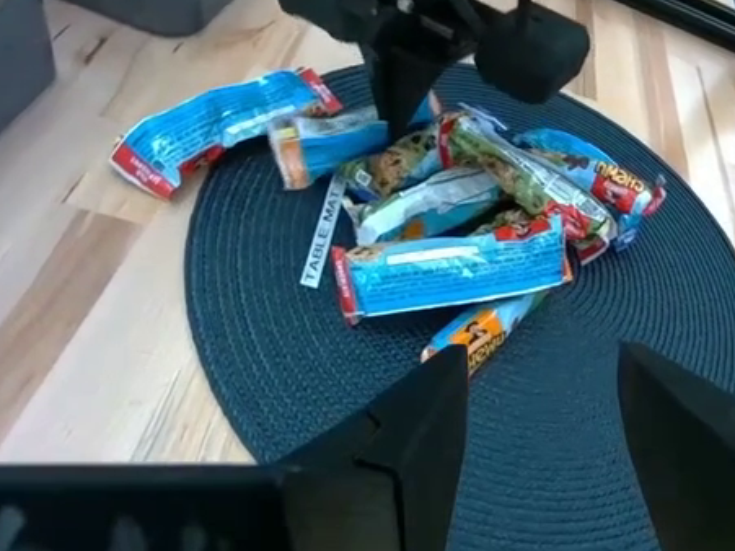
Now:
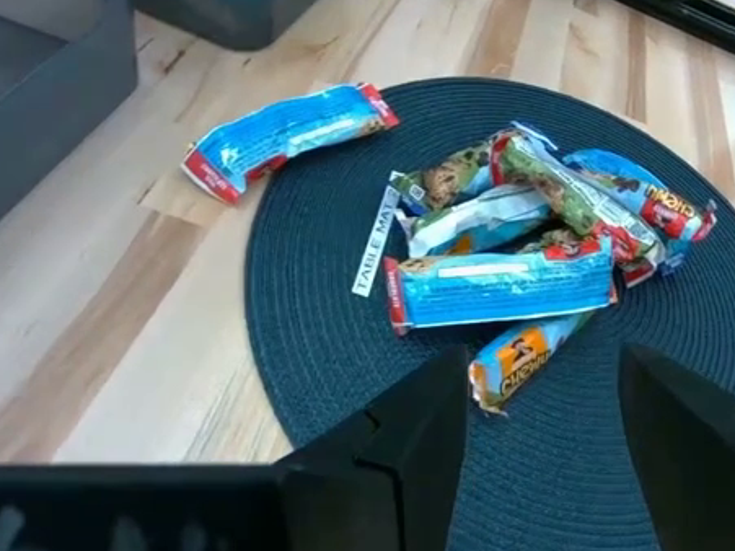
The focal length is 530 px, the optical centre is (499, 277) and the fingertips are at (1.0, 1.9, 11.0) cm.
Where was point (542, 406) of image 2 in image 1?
[500, 388]
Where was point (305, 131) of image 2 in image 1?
[242, 119]
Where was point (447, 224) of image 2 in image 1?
[395, 209]
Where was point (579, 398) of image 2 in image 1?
[537, 378]
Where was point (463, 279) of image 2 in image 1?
[413, 265]
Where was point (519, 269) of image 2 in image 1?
[469, 252]
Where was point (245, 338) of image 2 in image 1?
[188, 337]
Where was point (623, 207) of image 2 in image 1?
[573, 185]
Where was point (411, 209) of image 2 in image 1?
[358, 196]
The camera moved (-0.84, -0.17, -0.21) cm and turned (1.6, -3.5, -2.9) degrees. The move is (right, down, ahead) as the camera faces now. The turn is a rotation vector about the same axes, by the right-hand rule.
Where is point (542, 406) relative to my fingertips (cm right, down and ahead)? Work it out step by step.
In image 1: (500, 388)
Lens distortion: small
With the camera's turn undone = (500, 388) rotated by (-1.6, 3.5, 2.9) degrees = (526, 404)
Disparity in x = 526 - 542 = -16 px
Pixels from centre = 526 - 499 = 27 px
Depth = (focal length · move right - pixels from centre · move ahead) / disparity = (530 · (-0.84) - 27 · (-0.21)) / (-16) = (-445.2 - (-5.67)) / (-16) = -439.53 / (-16) = 27.5 cm
Right of the camera = (x - centre x) · depth / focal length = (542 - 499) · 27.5 / 530 = 2.2 cm
Down from the camera = (y - centre y) · depth / focal length = (406 - 277) · 27.5 / 530 = 6.7 cm
Offset = (right, down, depth) - fingertips = (2.2, 6.7, 27.5) - (1.0, 1.9, 11.0) = (1.2, 4.8, 16.5) cm
Is that point where the fingertips would close? no
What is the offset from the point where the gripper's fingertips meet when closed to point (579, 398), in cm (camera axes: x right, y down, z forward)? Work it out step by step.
In image 1: (537, 378)
Lens distortion: small
With the camera's turn undone = (537, 378) rotated by (-1.6, 3.5, 2.9) degrees = (564, 397)
Disparity in x = 564 - 579 = -15 px
Pixels from centre = 564 - 499 = 65 px
Depth = (focal length · move right - pixels from centre · move ahead) / disparity = (530 · (-0.84) - 65 · (-0.21)) / (-15) = (-445.2 - (-13.65)) / (-15) = -431.55 / (-15) = 28.8 cm
Right of the camera = (x - centre x) · depth / focal length = (579 - 499) · 28.8 / 530 = 4.3 cm
Down from the camera = (y - centre y) · depth / focal length = (398 - 277) · 28.8 / 530 = 6.6 cm
Offset = (right, down, depth) - fingertips = (4.3, 6.6, 28.8) - (1.0, 1.9, 11.0) = (3.3, 4.7, 17.8) cm
Is that point where the fingertips would close? no
